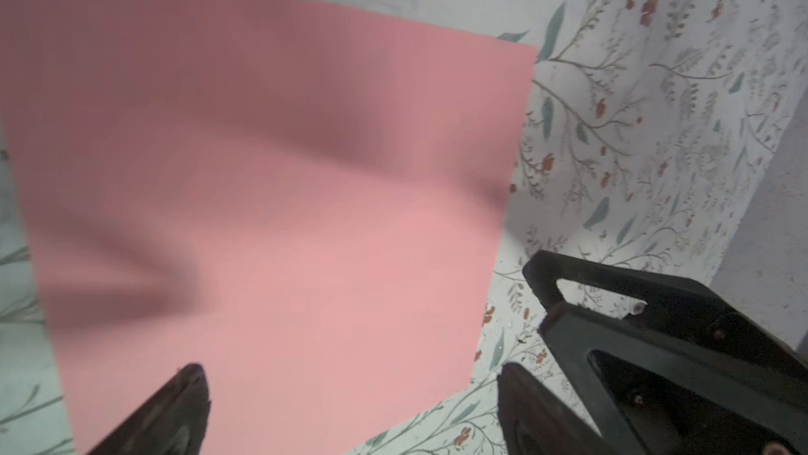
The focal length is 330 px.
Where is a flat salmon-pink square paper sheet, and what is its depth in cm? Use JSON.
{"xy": [245, 160], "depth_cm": 10.6}
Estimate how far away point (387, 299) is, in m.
0.16
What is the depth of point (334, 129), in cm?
11.8
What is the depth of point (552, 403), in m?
0.07
